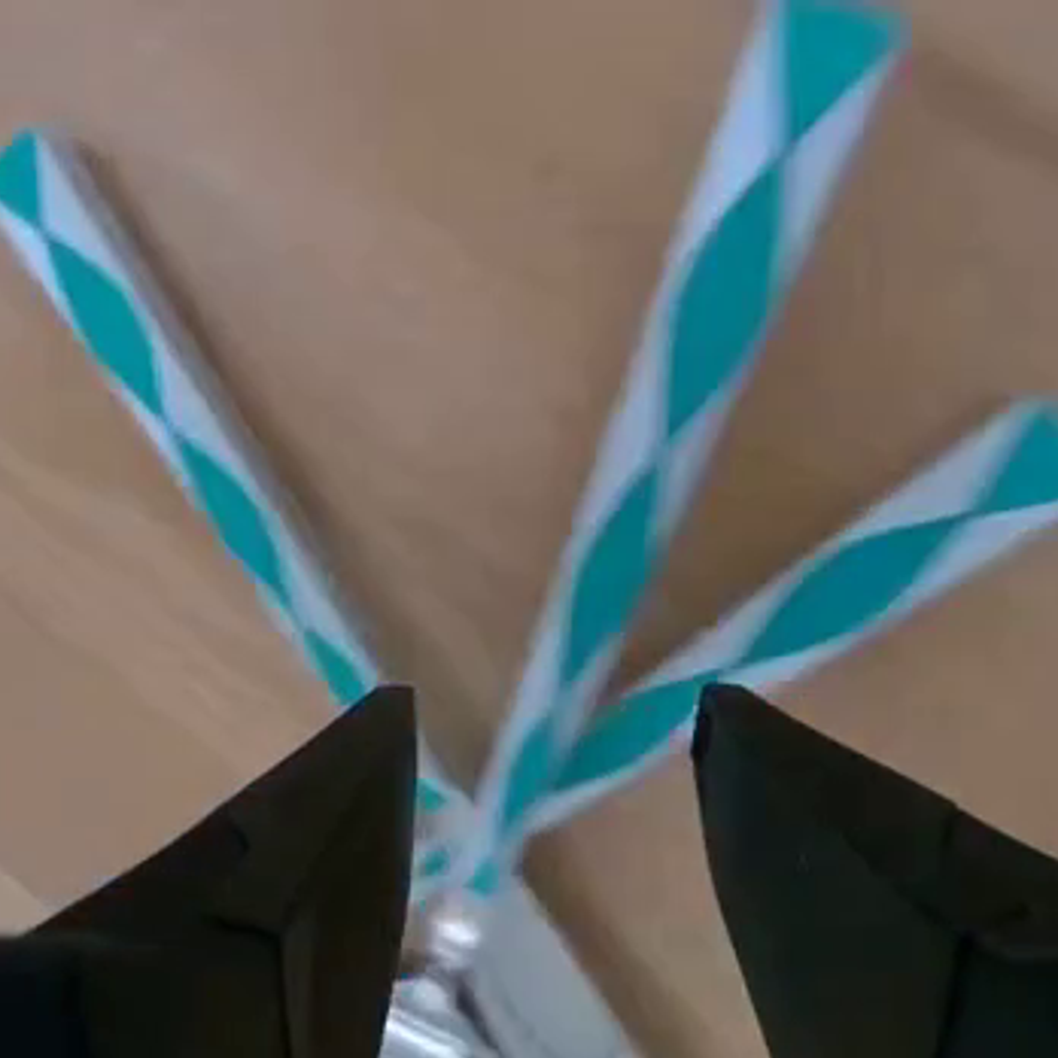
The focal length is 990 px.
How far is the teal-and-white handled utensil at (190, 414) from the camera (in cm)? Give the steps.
True size: about 1.3 cm
Endpoints: (151, 439), (221, 396)
Size in pixels = sqrt((221 - 151)^2 + (439 - 396)^2) = 82 px
Depth = focal length * true size / size in pixels = 990 * 1.3 / 82 = 15.7 cm
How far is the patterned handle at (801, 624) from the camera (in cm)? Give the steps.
True size: about 1.3 cm
Endpoints: (772, 581), (826, 662)
Size in pixels = sqrt((826 - 772)^2 + (662 - 581)^2) = 97 px
Depth = focal length * true size / size in pixels = 990 * 1.3 / 97 = 13.3 cm
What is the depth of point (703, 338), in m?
0.128
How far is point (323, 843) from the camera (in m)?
0.067
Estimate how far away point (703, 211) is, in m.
0.126
